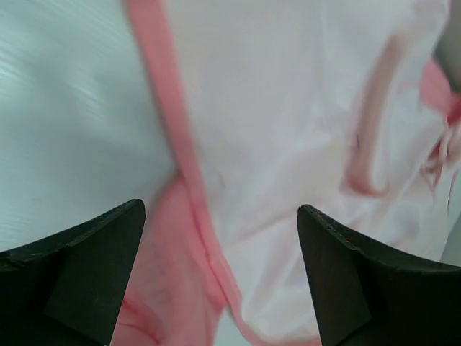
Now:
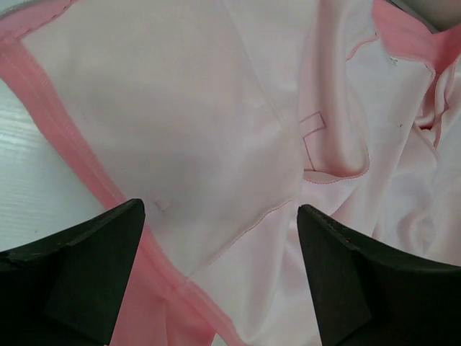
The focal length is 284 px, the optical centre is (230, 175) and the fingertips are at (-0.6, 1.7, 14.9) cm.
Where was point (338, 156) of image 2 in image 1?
[366, 176]
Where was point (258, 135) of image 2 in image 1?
[313, 141]
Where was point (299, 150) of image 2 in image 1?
[339, 162]
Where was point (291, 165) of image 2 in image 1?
[329, 173]
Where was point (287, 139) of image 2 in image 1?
[333, 150]
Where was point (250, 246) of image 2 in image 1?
[279, 234]
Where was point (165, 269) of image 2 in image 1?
[207, 237]
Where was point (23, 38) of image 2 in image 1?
out of view
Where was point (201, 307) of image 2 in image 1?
[224, 278]
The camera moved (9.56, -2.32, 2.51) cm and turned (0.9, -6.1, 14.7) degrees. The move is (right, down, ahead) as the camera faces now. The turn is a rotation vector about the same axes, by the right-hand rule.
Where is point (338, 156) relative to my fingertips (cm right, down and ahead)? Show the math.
Same point in image 1: (366, 176)
Lens distortion: small
Without the rotation = (366, 176) rotated by (-0.9, 6.1, -14.7) degrees = (401, 140)
Shift in x = 401 − 338 = 63 px
Pixels from centre = 401 − 230 = 171 px
Depth = (focal length × move right − pixels from centre × move ahead) / shift = (284 × 9.56 − 171 × 2.51) / 63 = (2715.04 − 429.21) / 63 = 2285.83 / 63 = 36.3 cm
Right of the camera = (x − centre x) × depth / focal length = (338 − 230) × 36.3 / 284 = 13.8 cm
Down from the camera = (y − centre y) × depth / focal length = (156 − 175) × 36.3 / 284 = -2.4 cm
Offset = (right, down, depth) − fingertips = (13.8, -2.4, 36.3) − (-0.6, 1.7, 14.9) = (14.4, -4.1, 21.4) cm
Between the fingers? no
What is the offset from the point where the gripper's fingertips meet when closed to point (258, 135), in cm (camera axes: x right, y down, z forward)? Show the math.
Same point in image 1: (313, 141)
Lens distortion: small
Without the rotation = (313, 141) rotated by (-0.9, 6.1, -14.7) degrees = (335, 120)
Shift in x = 335 − 258 = 77 px
Pixels from centre = 335 − 230 = 105 px
Depth = (focal length × move right − pixels from centre × move ahead) / shift = (284 × 9.56 − 105 × 2.51) / 77 = (2715.04 − 263.55) / 77 = 2451.49 / 77 = 31.8 cm
Right of the camera = (x − centre x) × depth / focal length = (258 − 230) × 31.8 / 284 = 3.1 cm
Down from the camera = (y − centre y) × depth / focal length = (135 − 175) × 31.8 / 284 = -4.5 cm
Offset = (right, down, depth) − fingertips = (3.1, -4.5, 31.8) − (-0.6, 1.7, 14.9) = (3.7, -6.2, 16.9) cm
Between the fingers? no
